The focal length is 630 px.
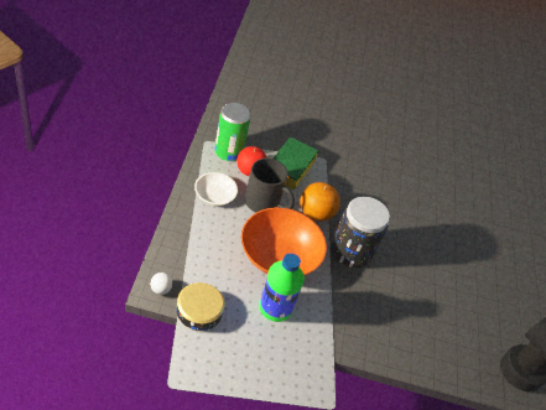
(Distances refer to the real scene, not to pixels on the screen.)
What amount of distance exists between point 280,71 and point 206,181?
0.470 metres

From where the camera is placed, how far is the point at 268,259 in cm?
125.4

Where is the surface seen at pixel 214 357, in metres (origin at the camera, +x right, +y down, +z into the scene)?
(-0.101, 0.265, 1.099)

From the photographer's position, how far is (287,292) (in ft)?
3.600

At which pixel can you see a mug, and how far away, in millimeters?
(268, 193), 1286 millimeters

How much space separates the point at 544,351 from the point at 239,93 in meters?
0.893

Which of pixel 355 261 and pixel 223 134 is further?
pixel 223 134

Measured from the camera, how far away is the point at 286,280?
3.565 ft

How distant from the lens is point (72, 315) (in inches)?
79.08

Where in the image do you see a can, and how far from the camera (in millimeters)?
(232, 131), 1346 millimeters

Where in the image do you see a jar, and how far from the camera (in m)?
[360,232], 1.205 m

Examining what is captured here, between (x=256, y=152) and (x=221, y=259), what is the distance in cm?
26.1

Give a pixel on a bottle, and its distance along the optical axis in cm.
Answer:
[281, 289], 109.1 cm

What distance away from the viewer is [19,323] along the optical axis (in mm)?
1953

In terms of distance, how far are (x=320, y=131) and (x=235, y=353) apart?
25.14 inches

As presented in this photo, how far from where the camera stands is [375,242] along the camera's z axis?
48.28 inches

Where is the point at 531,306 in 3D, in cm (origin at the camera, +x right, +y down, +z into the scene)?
(51.4, 20.2, 130.6)

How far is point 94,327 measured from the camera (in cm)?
199.6

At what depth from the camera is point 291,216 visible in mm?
1291
